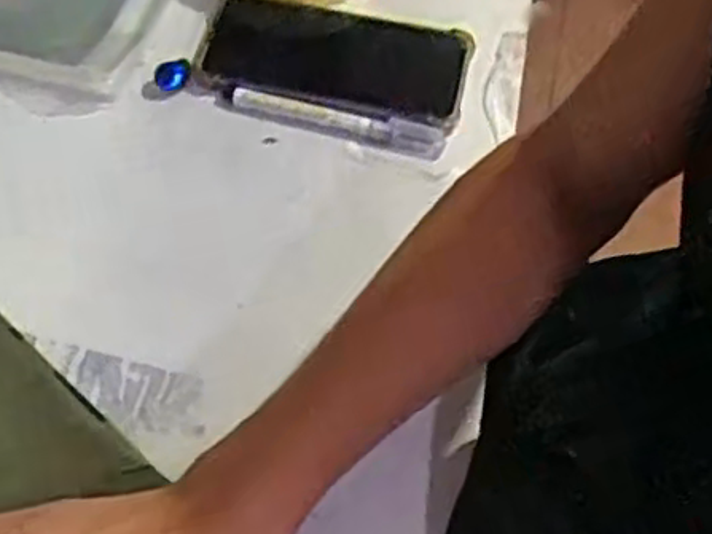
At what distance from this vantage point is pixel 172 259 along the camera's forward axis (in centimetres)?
53.5

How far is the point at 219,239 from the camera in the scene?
0.547 meters

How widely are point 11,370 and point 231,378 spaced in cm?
11.3

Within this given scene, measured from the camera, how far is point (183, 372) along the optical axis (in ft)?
1.622

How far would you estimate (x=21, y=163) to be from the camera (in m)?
0.560

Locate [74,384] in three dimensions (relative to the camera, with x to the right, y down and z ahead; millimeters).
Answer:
(-150, 62, 488)

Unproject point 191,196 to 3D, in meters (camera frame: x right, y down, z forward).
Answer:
(-0.099, -0.041, 0.562)

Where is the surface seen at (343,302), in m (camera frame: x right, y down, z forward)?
(-0.008, 0.020, 0.523)

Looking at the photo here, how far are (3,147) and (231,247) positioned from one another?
15.6cm

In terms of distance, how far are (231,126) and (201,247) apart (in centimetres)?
8.6

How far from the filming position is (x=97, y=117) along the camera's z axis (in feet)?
1.912

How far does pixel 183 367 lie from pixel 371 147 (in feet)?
0.590

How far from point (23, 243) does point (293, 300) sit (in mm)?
159

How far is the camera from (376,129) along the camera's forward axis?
22.84 inches

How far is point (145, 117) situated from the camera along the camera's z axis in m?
0.587

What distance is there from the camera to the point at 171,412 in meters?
0.483

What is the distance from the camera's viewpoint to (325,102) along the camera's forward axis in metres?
0.582
